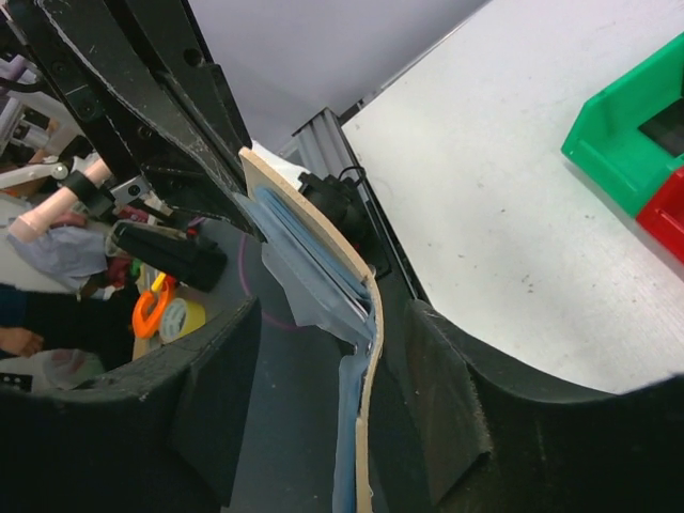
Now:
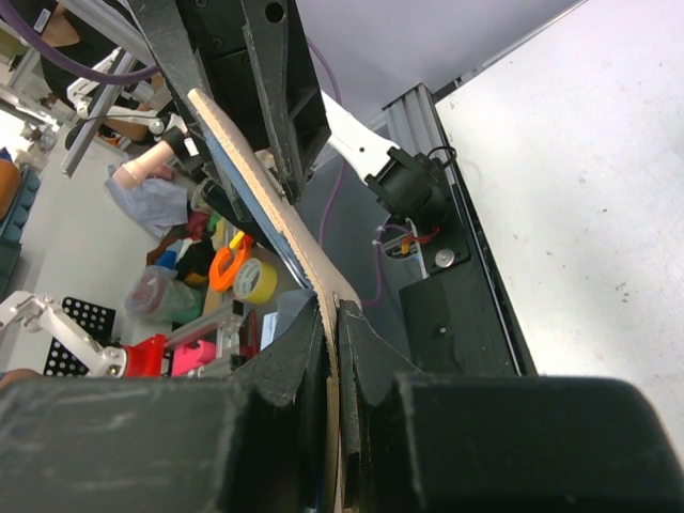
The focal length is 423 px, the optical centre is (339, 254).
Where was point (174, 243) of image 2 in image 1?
[95, 292]
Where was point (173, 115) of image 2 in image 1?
[76, 159]
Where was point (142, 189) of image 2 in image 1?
[51, 240]
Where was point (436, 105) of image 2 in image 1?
[342, 127]
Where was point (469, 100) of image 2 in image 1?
[372, 120]
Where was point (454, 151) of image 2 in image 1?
[364, 169]
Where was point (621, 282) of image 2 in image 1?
[525, 275]
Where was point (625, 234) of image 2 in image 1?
[523, 230]
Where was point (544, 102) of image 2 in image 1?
[439, 116]
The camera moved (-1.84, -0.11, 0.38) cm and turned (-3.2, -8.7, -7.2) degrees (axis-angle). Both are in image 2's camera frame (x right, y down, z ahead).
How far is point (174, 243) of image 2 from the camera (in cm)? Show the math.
In image 1: (95, 292)
Lens distortion: small
Corrected for the turn = (95, 292) rotated by (3.2, 8.7, 7.2) degrees = (173, 242)
Shift in x = 173 − 174 = -1 px, too small to triangulate
Estimated depth ≈ 265.6 cm
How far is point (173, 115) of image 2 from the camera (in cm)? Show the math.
In image 1: (76, 159)
Lens distortion: small
Corrected for the turn = (76, 159) rotated by (3.2, 8.7, 7.2) degrees = (169, 115)
Shift in x = 169 − 173 = -4 px, too small to triangulate
Estimated depth ≈ 89.5 cm
